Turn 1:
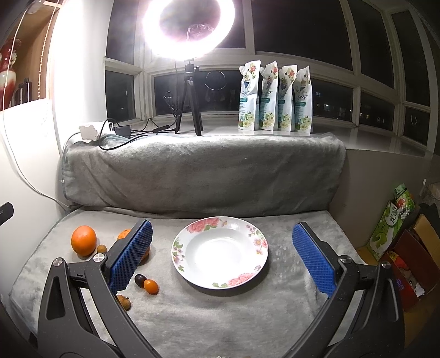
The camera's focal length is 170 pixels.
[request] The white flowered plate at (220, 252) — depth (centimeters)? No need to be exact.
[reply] 31 cm
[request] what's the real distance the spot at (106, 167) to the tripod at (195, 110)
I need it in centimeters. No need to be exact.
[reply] 28 cm
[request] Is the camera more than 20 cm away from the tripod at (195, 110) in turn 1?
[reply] yes
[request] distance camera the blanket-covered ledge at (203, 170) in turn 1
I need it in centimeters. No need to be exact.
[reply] 36 cm
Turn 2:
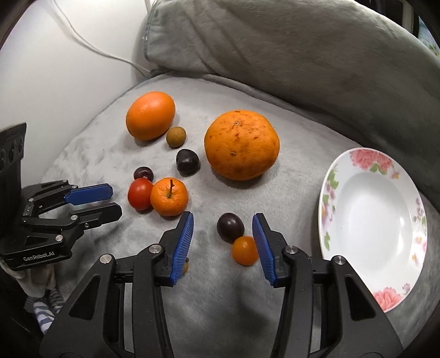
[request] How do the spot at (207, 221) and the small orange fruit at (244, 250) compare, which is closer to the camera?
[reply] the small orange fruit at (244, 250)
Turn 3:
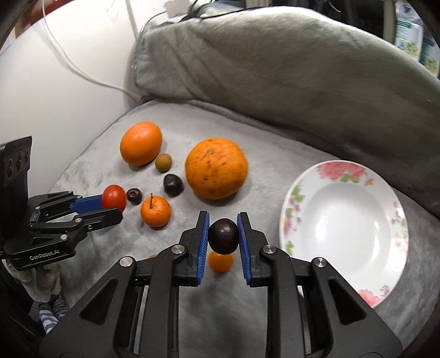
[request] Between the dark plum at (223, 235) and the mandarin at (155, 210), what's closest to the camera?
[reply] the dark plum
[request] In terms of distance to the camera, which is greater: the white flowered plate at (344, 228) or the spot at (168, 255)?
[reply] the white flowered plate at (344, 228)
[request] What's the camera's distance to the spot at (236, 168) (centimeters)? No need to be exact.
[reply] 17 cm
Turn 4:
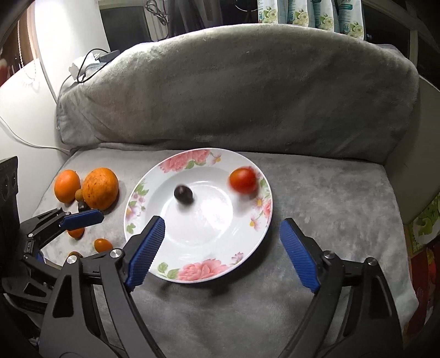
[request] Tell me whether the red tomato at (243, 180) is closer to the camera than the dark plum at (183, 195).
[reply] yes
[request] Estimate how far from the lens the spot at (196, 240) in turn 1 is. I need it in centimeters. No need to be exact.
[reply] 33 cm
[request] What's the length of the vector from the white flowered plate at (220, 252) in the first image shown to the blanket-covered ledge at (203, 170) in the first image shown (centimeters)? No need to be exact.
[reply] 17 cm
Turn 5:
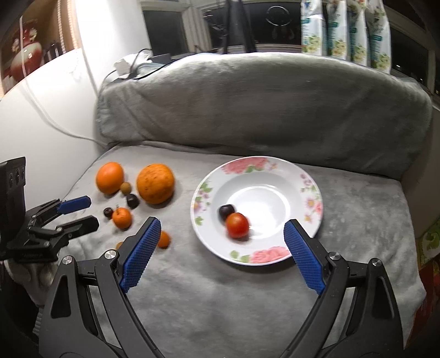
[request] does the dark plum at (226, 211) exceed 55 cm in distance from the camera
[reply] no
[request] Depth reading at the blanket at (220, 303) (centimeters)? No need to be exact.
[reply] 15 cm
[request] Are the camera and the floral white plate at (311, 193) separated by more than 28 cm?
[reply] no
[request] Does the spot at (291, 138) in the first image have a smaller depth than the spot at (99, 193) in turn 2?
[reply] no
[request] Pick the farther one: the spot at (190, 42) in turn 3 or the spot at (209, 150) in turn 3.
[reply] the spot at (190, 42) in turn 3
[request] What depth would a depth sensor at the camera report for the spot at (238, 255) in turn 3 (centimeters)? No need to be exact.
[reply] 16 cm
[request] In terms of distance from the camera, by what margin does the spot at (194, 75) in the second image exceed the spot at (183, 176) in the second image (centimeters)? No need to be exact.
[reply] 13 cm
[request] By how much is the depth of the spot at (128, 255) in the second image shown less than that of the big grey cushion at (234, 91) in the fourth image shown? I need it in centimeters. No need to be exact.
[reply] 7 cm
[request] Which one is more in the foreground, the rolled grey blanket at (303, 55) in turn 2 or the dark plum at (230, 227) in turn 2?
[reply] the dark plum
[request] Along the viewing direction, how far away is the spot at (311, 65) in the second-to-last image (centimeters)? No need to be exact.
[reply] 15 cm
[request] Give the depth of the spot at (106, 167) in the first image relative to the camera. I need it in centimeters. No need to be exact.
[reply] 37 cm
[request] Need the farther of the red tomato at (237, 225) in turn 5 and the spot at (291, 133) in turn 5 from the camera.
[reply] the spot at (291, 133) in turn 5
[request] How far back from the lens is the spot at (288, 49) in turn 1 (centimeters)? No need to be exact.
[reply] 86 cm
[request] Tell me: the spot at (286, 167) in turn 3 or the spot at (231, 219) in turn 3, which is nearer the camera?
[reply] the spot at (231, 219) in turn 3
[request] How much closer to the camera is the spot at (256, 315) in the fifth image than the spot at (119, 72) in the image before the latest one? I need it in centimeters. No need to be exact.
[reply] 7 cm
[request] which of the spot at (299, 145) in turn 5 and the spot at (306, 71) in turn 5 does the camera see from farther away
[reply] the spot at (299, 145) in turn 5
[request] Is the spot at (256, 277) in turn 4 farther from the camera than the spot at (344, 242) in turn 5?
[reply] no
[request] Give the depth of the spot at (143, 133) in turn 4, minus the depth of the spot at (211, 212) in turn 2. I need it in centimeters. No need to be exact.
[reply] 13 cm
